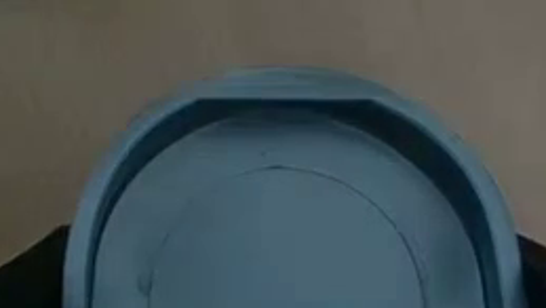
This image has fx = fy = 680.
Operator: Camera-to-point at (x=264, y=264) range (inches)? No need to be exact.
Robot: About 4 in.
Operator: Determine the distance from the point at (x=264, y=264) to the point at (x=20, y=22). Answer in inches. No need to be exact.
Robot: About 4 in.
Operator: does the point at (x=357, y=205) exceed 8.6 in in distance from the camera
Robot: No.
